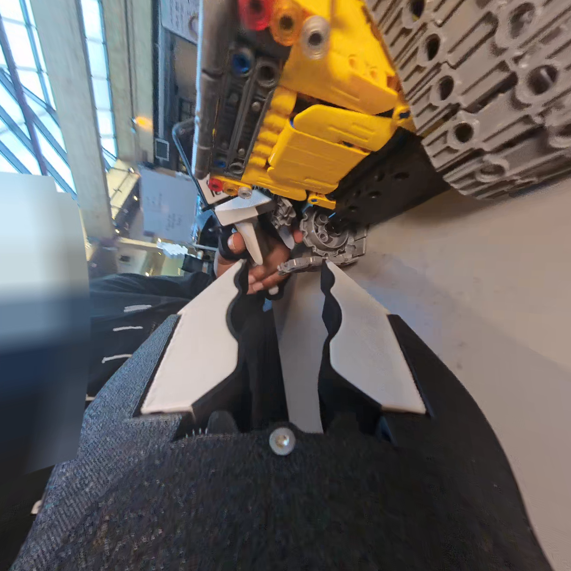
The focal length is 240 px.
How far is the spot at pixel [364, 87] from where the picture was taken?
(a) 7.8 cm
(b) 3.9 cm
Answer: a
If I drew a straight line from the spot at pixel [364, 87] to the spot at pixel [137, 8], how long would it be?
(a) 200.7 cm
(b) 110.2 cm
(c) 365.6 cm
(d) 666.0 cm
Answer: d
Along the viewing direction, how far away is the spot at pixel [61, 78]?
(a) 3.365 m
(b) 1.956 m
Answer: a
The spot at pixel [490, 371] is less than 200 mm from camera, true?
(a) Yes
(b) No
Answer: a
